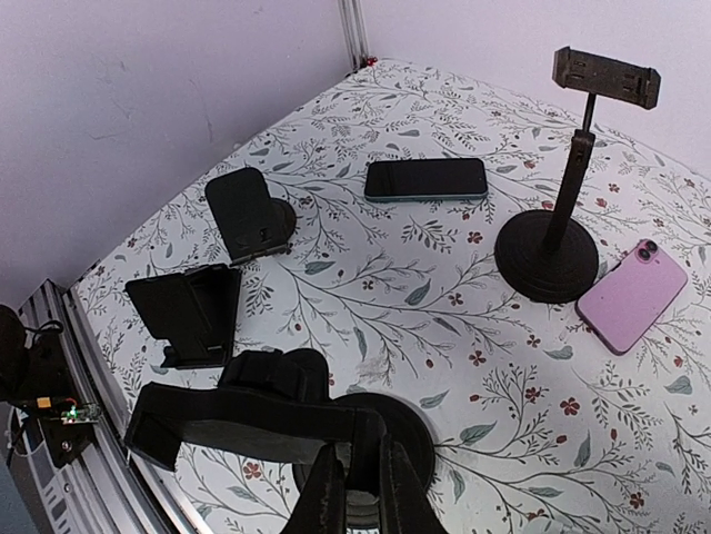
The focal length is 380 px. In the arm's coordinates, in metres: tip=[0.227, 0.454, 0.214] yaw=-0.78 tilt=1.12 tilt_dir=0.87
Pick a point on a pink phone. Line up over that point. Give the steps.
Pink phone: at (623, 305)
Where the gripper would land: (409, 495)
Error right in the image ≈ 0.224 m
Error up in the image ≈ 0.133 m
Image right, in the arm's axes = (cos(yaw), sin(yaw)) = (cos(-0.78), sin(-0.78)) = (0.711, -0.703)
Image up, in the arm's axes = (-sin(yaw), cos(yaw)) = (0.703, 0.711)
Move = error right × image right + error up × image up = 0.224 × (0.711, -0.703) + 0.133 × (0.703, 0.711) = (0.253, -0.063) m
New position = tip + move = (0.227, 0.454) + (0.253, -0.063) = (0.480, 0.391) m
Distance to move = √(0.253² + (-0.063)²) = 0.261 m
Lined up to begin with (within 0.02 m)? 0.261 ≥ 0.02, so no
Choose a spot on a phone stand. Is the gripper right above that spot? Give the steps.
Phone stand: at (544, 250)
Where the gripper would land: (409, 495)
Error right in the image ≈ 0.155 m
Error up in the image ≈ 0.201 m
Image right, in the arm's axes = (cos(yaw), sin(yaw)) = (cos(-0.78), sin(-0.78)) = (0.711, -0.703)
Image up, in the arm's axes = (-sin(yaw), cos(yaw)) = (0.703, 0.711)
Move = error right × image right + error up × image up = 0.155 × (0.711, -0.703) + 0.201 × (0.703, 0.711) = (0.252, 0.034) m
New position = tip + move = (0.227, 0.454) + (0.252, 0.034) = (0.479, 0.488) m
Distance to move = √(0.252² + 0.034²) = 0.254 m
Lined up (within 0.02 m)? 0.254 ≥ 0.02, so no
